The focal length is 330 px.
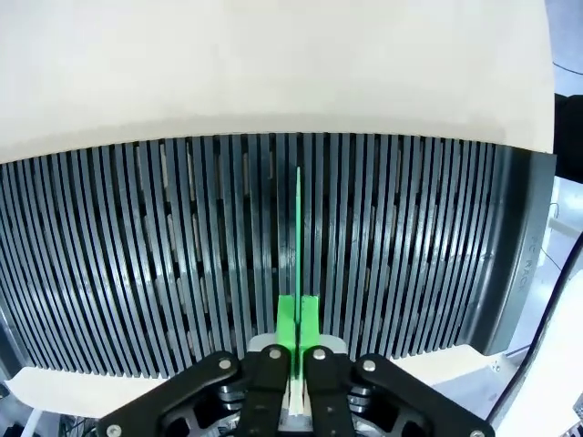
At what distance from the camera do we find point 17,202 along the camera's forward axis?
6.46 inches

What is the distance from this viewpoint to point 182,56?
0.176 metres

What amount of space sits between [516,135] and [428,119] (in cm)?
9.3

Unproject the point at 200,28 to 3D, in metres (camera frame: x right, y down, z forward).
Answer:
(-0.056, -0.124, 0.171)

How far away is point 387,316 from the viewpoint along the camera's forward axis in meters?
0.231

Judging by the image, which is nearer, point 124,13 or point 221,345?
point 124,13

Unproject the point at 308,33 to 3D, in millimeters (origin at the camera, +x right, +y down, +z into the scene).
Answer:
(11, -123, 181)

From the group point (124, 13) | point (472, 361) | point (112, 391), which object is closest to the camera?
point (124, 13)

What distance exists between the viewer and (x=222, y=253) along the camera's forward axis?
0.201 metres

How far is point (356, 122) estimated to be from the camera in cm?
20.5

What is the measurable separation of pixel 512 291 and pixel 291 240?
0.185 m

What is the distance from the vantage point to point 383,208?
0.663 ft

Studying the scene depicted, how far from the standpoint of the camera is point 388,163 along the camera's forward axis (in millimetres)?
196

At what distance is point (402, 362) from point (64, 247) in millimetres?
294

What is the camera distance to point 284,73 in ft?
0.617

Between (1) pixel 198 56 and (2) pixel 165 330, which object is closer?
(1) pixel 198 56

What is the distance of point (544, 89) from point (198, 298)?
1.106 feet

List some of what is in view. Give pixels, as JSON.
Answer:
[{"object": "BCB", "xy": [299, 208]}]
